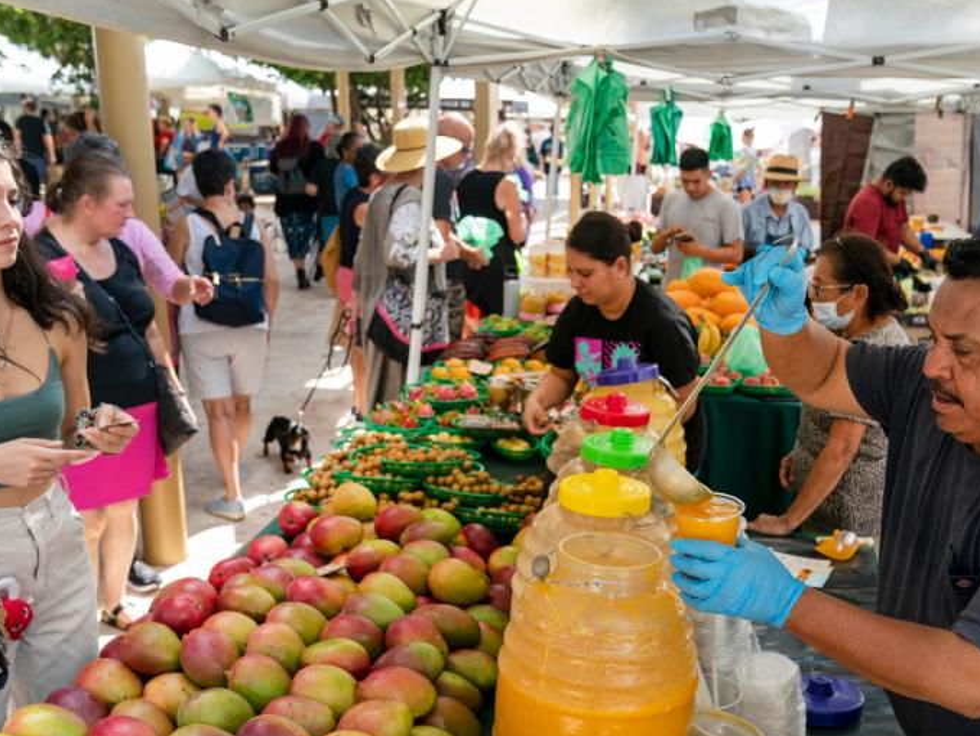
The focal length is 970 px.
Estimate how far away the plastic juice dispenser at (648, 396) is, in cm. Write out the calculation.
Opposite edges: (591, 386), (687, 458)
Actual size ≈ 38.3 cm
Size in the image = √((687 - 591)² + (458 - 386)²) = 120 px
Distance from the camera = focal length × actual size / size in the image = 970 × 38.3 / 120 = 309.6 cm
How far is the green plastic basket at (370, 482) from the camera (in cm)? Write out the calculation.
Opposite edges: (334, 481), (417, 486)
Actual size ≈ 30.4 cm
Size in the image = √((417 - 334)² + (486 - 481)²) = 83 px
Distance from the camera = focal length × actual size / size in the image = 970 × 30.4 / 83 = 355.3 cm
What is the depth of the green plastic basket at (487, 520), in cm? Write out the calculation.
Opposite edges: (453, 513), (527, 522)
Actual size ≈ 24.7 cm
Size in the image = √((527 - 453)² + (522 - 513)²) = 75 px
Distance from the camera = focal length × actual size / size in the image = 970 × 24.7 / 75 = 319.5 cm
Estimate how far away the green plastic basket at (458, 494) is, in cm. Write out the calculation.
Opposite edges: (422, 488), (502, 501)
Actual size ≈ 28.2 cm
Size in the image = √((502 - 422)² + (501 - 488)²) = 81 px
Distance from the camera = focal length × actual size / size in the image = 970 × 28.2 / 81 = 337.7 cm
